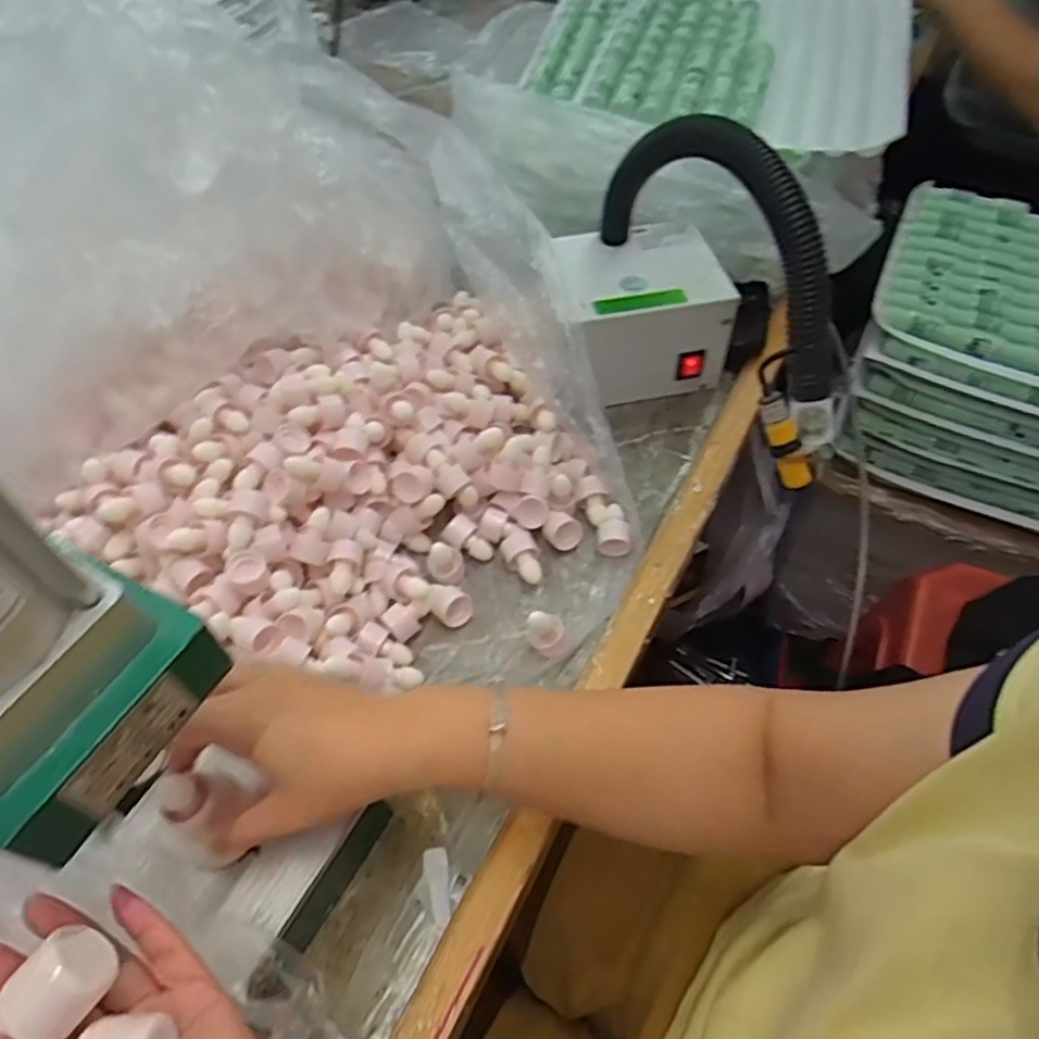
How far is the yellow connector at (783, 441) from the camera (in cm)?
50.3
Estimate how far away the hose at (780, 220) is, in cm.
53.6
